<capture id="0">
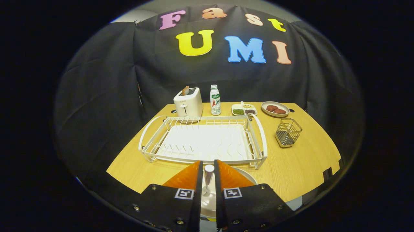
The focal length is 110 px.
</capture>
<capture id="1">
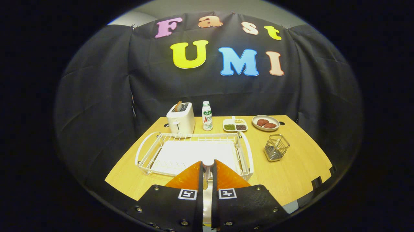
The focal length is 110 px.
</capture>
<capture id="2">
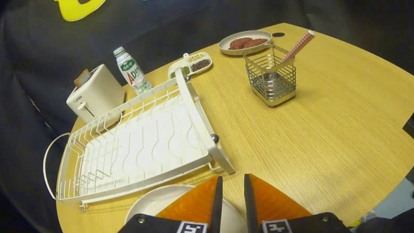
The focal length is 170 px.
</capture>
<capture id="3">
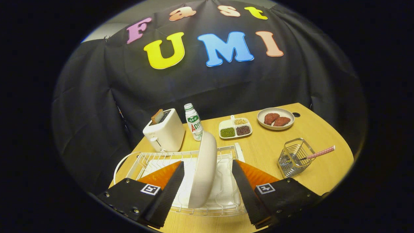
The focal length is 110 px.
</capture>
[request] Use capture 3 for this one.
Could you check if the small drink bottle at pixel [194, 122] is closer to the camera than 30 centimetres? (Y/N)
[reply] N.
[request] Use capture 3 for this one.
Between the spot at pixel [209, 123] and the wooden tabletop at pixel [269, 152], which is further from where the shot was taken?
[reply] The spot at pixel [209, 123].
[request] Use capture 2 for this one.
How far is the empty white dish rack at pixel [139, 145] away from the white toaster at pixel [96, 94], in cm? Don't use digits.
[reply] Twenty-two centimetres.
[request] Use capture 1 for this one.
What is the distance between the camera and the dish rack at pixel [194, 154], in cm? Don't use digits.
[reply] Forty-four centimetres.
